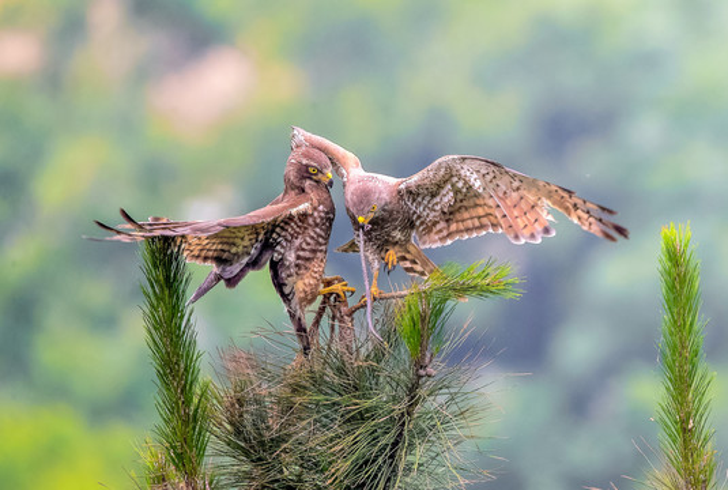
depth reading for the bird of prey near (451, 207): 8.5 ft
